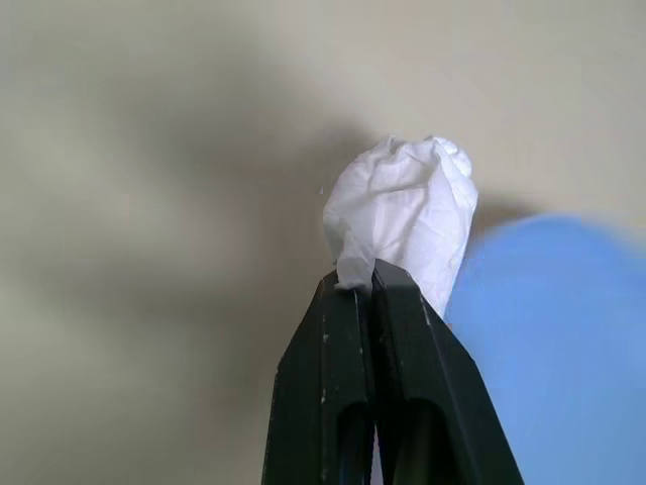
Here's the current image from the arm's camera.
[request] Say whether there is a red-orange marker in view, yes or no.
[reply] No, there isn't one.
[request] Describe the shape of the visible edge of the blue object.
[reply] Curved and rounded
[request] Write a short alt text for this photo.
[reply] A black gripper holds a crumpled white piece of material above a pale surface, with a blurry blue object beside it.
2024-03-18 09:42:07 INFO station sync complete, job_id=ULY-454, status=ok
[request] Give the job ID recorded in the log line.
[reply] ULY-454
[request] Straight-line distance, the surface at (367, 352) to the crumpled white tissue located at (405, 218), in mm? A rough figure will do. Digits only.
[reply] 42
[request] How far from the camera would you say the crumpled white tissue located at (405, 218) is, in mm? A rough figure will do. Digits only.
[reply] 99
